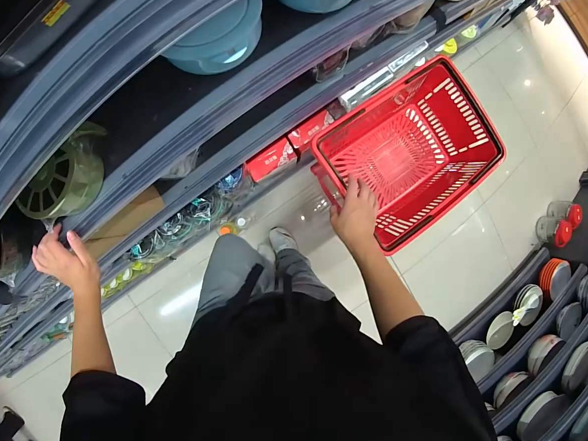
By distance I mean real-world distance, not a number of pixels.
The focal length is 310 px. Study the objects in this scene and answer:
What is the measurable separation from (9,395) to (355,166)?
267.4cm

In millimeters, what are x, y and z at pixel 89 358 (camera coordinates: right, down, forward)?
(-291, 209, 346)

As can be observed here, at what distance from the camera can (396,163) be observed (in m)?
0.93

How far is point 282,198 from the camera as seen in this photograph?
4.406 feet

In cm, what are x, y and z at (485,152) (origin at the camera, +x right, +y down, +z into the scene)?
(55.8, -18.8, 74.0)

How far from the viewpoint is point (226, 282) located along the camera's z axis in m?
0.65

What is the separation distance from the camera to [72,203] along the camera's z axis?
34.4cm

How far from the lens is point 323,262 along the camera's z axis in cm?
124.9

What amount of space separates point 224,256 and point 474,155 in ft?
2.54

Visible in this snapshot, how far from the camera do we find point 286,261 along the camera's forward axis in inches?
47.80

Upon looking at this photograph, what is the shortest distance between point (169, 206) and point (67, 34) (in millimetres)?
572

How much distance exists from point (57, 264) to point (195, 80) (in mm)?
359

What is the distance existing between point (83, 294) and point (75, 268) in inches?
1.70

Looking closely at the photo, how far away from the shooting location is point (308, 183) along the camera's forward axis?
1.35m

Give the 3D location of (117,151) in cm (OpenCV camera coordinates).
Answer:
(-27.5, -11.2, 42.0)

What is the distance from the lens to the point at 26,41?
5.68 inches

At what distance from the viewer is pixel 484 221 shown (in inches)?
59.32

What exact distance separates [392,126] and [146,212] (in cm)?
76.8
